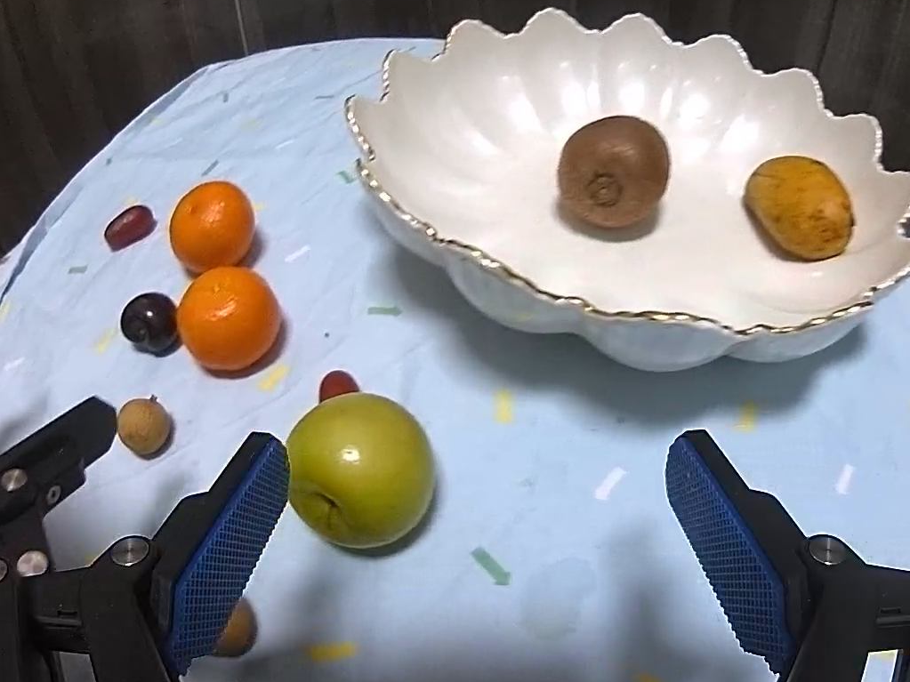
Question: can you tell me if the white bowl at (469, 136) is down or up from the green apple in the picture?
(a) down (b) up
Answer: b

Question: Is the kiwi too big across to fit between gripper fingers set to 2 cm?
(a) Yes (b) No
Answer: a

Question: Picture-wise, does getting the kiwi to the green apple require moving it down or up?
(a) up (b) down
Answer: b

